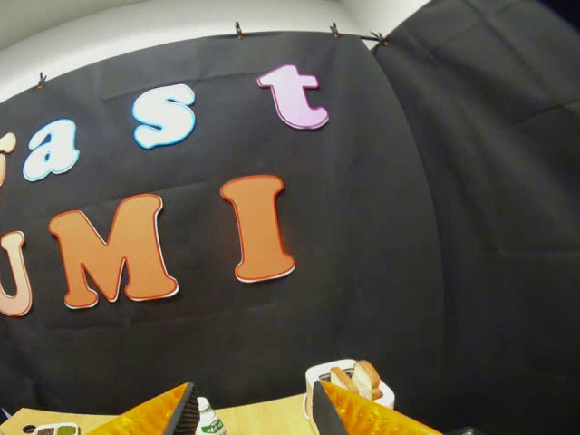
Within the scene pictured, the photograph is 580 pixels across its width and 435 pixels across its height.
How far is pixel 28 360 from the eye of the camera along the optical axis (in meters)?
0.57

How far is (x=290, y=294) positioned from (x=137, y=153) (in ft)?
2.12

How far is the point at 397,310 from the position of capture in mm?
822

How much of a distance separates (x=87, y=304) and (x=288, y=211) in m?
0.67

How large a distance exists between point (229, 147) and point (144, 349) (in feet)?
2.34

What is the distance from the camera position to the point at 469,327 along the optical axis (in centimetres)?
71.2

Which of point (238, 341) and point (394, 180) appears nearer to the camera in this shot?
point (238, 341)

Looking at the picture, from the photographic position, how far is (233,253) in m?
0.76

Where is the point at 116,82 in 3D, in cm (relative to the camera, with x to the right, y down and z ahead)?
(-56.7, -57.0, 77.9)

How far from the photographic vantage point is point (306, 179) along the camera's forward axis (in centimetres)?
83.6

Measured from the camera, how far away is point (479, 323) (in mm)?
672

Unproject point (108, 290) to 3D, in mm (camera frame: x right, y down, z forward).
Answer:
(-509, 220, 675)

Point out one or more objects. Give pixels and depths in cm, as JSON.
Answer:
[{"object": "bottle", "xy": [213, 433], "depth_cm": 36.5}]

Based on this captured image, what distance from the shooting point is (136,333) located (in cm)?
67.5

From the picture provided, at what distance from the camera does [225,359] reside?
712 mm

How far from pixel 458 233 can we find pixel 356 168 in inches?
15.21

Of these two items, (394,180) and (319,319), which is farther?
(394,180)
